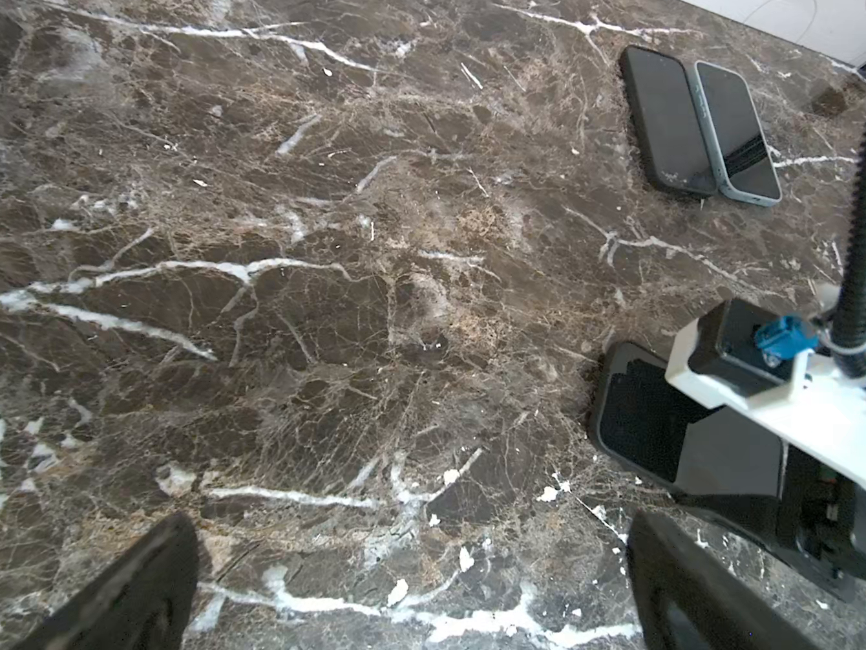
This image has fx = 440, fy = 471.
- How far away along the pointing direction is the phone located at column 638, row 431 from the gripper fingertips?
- 15.4 centimetres
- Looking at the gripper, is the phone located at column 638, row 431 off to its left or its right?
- right
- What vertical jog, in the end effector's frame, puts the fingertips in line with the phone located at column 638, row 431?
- 11.5 centimetres down
